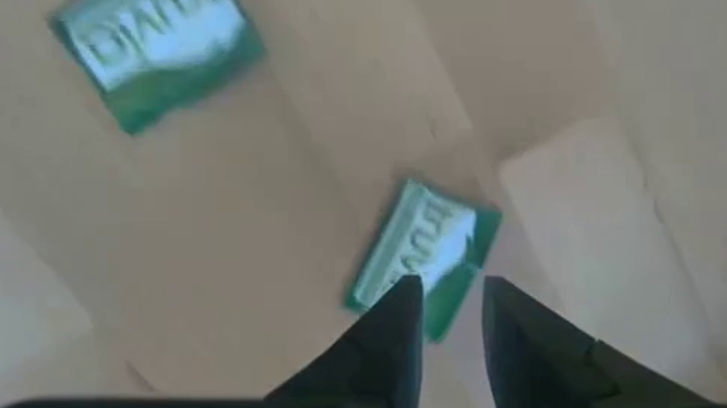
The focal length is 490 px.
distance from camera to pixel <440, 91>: 15 cm
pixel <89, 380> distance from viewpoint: 17 cm
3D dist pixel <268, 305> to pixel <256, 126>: 6 cm
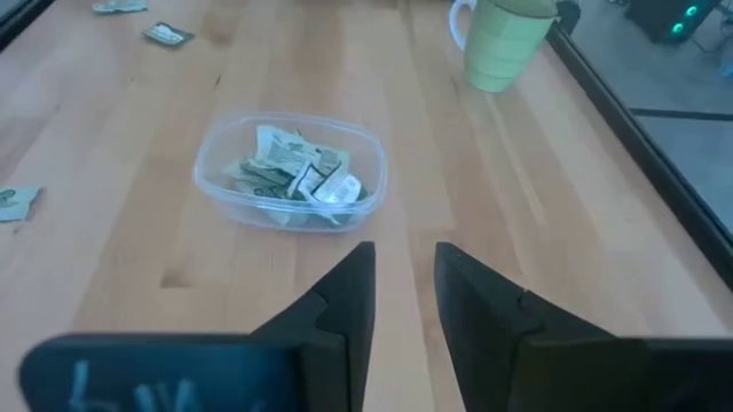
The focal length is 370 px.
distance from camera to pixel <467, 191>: 36 cm
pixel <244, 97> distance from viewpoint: 40 cm
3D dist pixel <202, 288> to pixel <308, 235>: 9 cm
